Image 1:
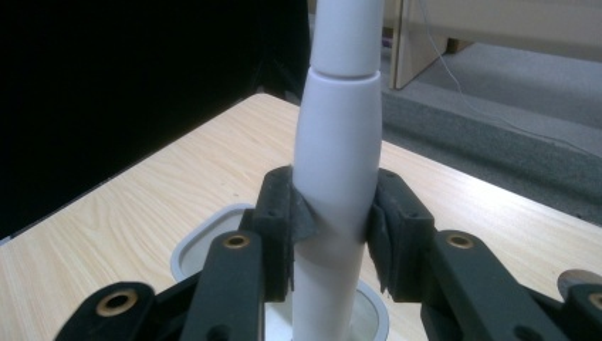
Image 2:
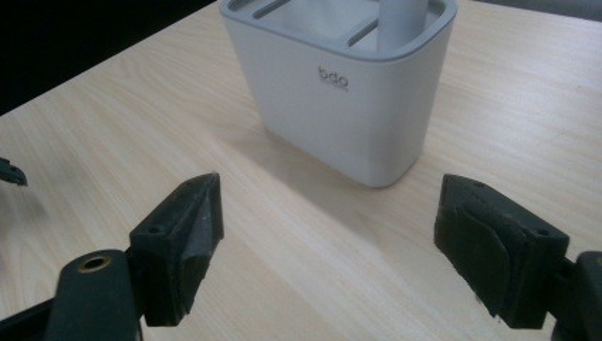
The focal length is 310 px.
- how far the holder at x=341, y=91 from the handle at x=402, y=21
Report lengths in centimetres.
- 4.6 cm
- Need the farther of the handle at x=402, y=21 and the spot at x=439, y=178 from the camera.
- the spot at x=439, y=178
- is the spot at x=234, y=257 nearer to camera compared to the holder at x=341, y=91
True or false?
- false
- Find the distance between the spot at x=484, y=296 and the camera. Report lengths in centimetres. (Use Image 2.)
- 7.6 cm
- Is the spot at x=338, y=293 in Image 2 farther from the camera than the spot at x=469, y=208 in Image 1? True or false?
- false
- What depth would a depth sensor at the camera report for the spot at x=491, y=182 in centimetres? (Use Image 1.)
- 120.4 cm
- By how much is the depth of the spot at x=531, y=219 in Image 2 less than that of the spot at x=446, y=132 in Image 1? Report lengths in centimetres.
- 135.5 cm
